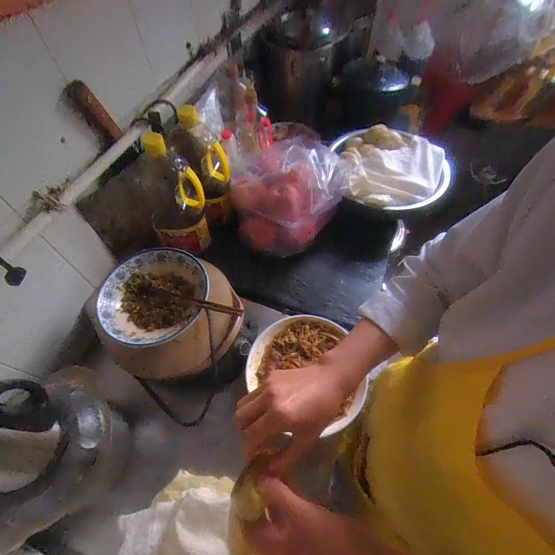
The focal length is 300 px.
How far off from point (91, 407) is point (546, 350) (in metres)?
0.61

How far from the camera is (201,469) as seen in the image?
1.964ft

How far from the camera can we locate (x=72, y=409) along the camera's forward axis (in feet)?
1.59

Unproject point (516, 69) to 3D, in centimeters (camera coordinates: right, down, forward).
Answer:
(113.2, -98.2, 141.7)

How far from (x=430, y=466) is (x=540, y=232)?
0.31m

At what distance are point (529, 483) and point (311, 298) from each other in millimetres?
553

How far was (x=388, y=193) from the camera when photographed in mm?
794

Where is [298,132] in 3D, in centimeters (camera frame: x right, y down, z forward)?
(7.0, -49.1, 101.5)

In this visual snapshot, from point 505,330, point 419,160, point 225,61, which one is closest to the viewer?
point 505,330

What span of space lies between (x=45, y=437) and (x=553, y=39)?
2027 mm

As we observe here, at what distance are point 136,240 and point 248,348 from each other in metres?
0.36

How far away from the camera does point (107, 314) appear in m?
0.57

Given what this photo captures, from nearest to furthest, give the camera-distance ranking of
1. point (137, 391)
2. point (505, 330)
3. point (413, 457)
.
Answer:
point (505, 330), point (413, 457), point (137, 391)

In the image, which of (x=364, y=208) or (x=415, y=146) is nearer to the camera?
(x=364, y=208)

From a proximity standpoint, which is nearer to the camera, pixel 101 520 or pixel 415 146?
pixel 101 520

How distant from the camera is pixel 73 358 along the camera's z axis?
63.5 cm

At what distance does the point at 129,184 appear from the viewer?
24.70 inches

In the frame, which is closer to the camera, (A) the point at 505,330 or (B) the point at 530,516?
(B) the point at 530,516

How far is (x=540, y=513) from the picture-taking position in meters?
0.21

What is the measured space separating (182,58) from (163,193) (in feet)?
1.06

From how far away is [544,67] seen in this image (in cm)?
126.2

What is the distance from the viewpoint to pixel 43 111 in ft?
1.56

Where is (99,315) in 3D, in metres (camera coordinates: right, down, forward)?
(-0.334, 0.072, 0.563)
